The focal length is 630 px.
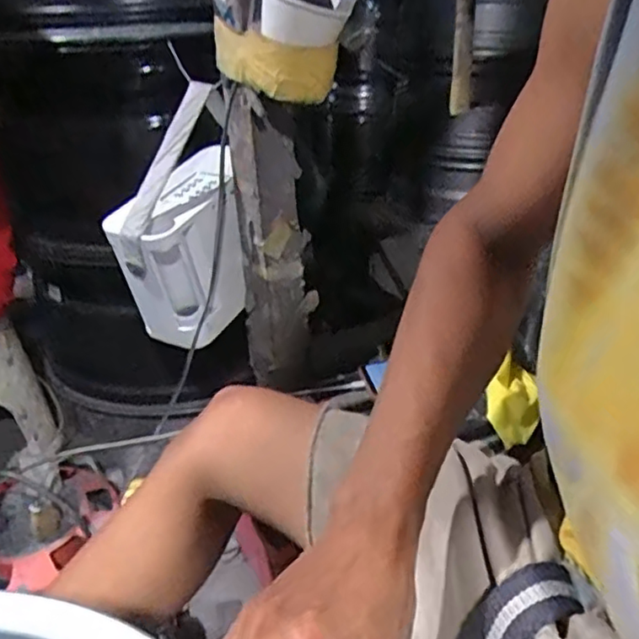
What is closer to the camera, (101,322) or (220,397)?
(220,397)

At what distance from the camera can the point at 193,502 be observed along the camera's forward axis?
0.564m

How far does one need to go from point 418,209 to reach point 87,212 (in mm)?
751

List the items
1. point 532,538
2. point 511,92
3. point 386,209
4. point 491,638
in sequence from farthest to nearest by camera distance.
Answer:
1. point 386,209
2. point 511,92
3. point 532,538
4. point 491,638

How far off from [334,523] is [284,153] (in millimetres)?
438

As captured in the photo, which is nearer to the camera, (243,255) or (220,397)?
(220,397)

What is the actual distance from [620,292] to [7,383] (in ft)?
2.733

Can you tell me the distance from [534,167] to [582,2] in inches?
3.72

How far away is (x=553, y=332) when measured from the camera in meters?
0.316

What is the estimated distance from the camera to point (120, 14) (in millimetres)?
686

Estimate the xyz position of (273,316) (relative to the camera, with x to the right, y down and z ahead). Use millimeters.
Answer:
(-54, -4, 743)

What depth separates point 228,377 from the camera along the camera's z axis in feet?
3.528

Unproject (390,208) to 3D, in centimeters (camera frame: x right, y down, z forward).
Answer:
(15.7, -24.4, 138.0)

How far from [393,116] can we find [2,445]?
977 mm

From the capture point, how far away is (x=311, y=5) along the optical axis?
0.564 metres

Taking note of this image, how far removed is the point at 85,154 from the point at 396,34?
28.90 inches

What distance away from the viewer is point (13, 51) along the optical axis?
71.8 cm

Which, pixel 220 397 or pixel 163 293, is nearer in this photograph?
pixel 220 397

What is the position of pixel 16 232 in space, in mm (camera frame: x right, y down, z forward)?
(-408, -118, 850)

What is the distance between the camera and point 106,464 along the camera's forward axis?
935 mm

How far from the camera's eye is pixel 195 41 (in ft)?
2.417

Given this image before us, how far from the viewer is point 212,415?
573 mm

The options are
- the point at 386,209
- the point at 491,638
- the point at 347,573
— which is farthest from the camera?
the point at 386,209
